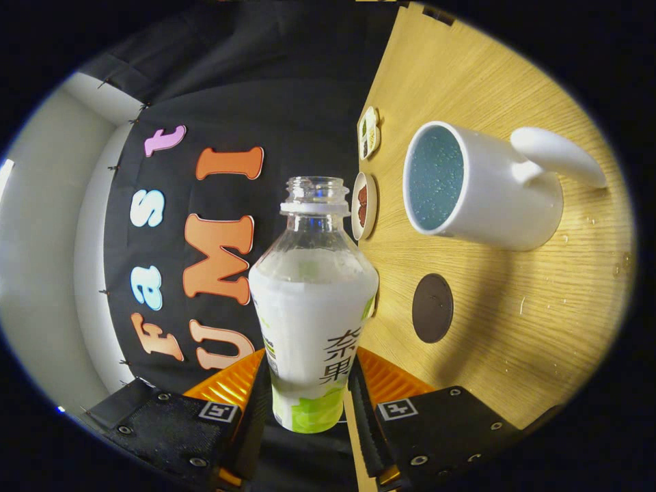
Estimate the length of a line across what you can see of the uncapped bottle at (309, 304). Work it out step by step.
Real size ≈ 5.4 cm
Opposite edges: (257, 314), (378, 291)
Apparent size = √((378 − 257)² + (314 − 291)²) = 123 px
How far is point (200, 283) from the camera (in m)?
0.78
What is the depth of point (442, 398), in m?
0.06
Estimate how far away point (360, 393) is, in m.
0.09
